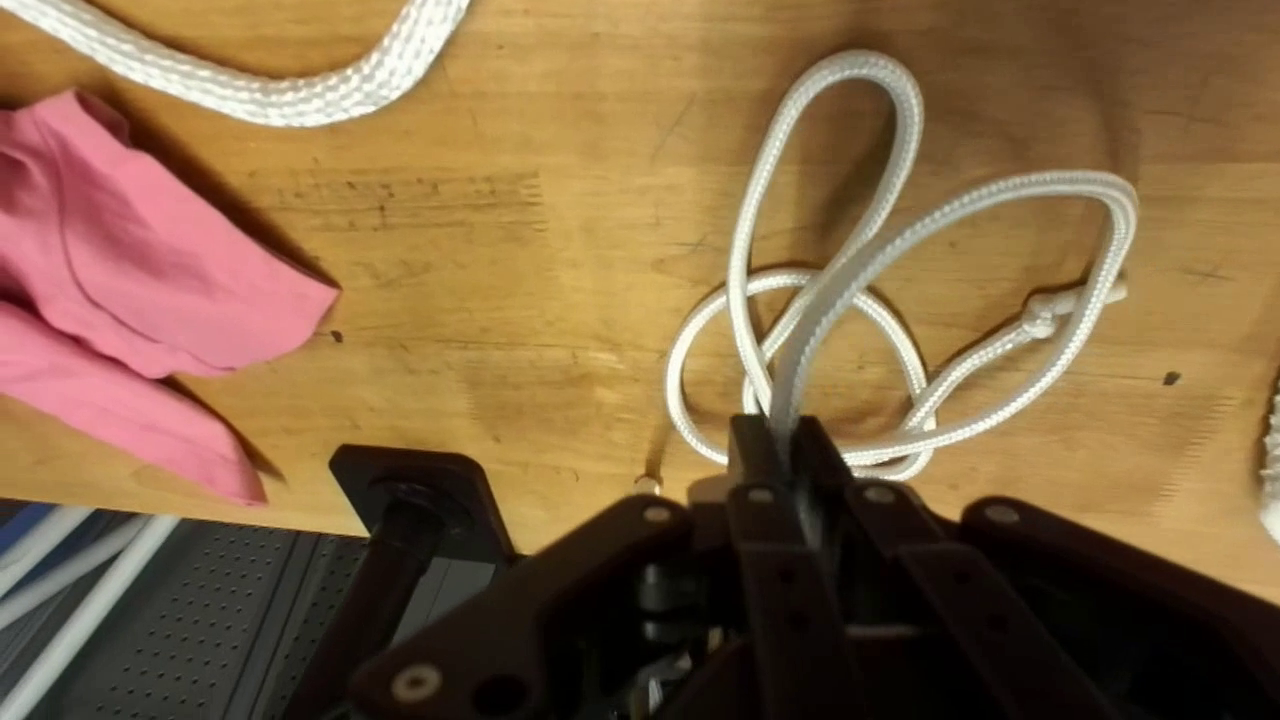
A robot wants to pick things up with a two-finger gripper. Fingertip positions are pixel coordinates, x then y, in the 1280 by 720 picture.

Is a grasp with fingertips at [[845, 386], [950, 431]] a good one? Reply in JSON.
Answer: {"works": false, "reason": "slips"}

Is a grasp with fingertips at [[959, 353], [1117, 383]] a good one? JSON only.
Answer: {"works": true}

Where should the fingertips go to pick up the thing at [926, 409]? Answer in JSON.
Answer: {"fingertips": [[995, 360], [1065, 393]]}

